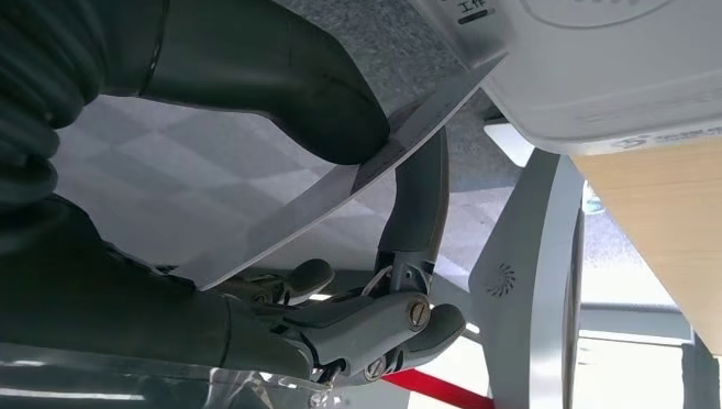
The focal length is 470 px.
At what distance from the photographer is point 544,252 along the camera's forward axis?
1.195 metres

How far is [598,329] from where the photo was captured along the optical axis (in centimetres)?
316.2

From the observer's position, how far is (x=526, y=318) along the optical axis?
1147 mm

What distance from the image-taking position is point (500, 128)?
1.455 metres

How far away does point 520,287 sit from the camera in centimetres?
118.7

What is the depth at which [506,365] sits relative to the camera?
1.143m
